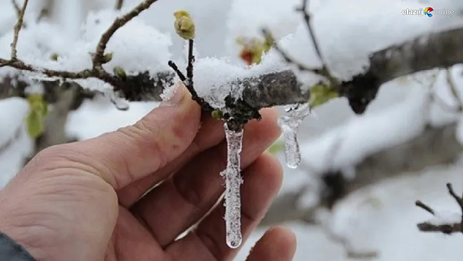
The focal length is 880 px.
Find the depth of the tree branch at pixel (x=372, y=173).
0.739 meters.
